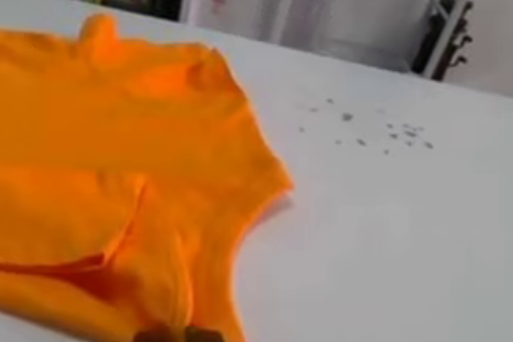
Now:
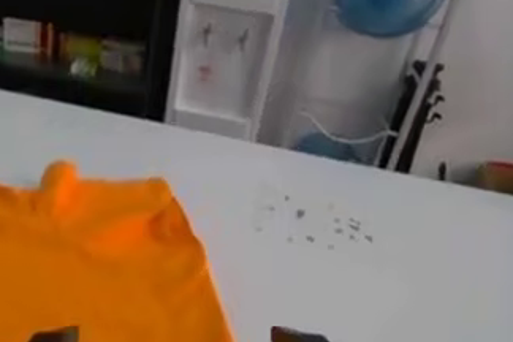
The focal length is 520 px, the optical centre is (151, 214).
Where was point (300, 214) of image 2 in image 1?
[346, 117]
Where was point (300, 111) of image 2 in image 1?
[316, 51]
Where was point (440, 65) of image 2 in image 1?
[470, 3]
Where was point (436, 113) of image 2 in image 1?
[461, 56]
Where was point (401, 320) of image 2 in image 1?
[475, 228]
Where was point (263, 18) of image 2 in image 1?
out of view
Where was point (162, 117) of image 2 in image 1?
hidden
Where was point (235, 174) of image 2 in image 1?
[269, 76]
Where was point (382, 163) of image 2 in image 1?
hidden
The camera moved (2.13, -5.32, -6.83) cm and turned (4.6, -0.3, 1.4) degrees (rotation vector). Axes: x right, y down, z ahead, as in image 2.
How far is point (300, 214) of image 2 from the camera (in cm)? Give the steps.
In image 1: (346, 117)
Lens distortion: small
With the camera's turn undone = (346, 117) rotated by (-4.6, 0.3, -1.4) degrees = (345, 155)
Disparity in y = 155 - 214 = -59 px
Pixels from centre = 155 - 214 = -59 px
Depth = (focal length * move down - pixels from centre * move ahead) / disparity = (520 * (-5.32) - (-59) * (-6.83)) / (-59) = (-2766.4 - 402.97) / (-59) = -3169.37 / (-59) = 53.7 cm
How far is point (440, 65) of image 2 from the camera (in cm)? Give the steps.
In image 1: (470, 3)
Lens distortion: small
With the camera's turn undone = (470, 3) rotated by (-4.6, 0.3, -1.4) degrees = (460, 42)
Disparity in y = 42 - 65 = -23 px
Pixels from centre = 42 - 214 = -172 px
Depth = (focal length * move down - pixels from centre * move ahead) / disparity = (520 * (-5.32) - (-172) * (-6.83)) / (-23) = (-2766.4 - 1174.76) / (-23) = -3941.16 / (-23) = 171.4 cm
